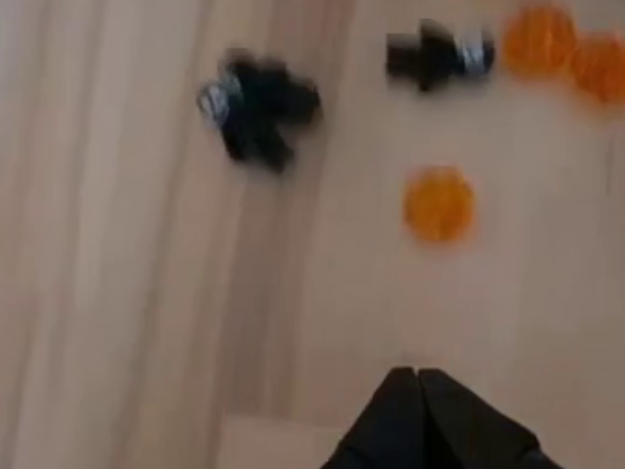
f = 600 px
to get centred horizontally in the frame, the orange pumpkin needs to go left.
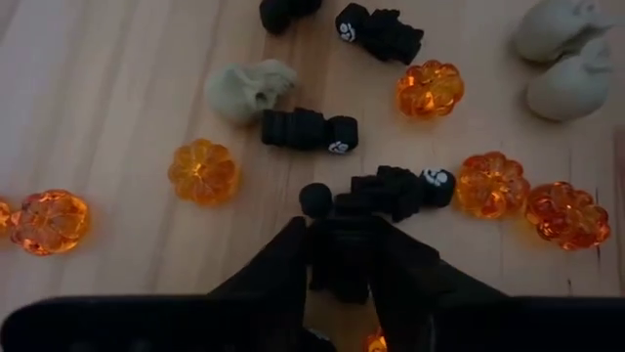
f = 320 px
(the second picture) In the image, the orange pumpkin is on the right.
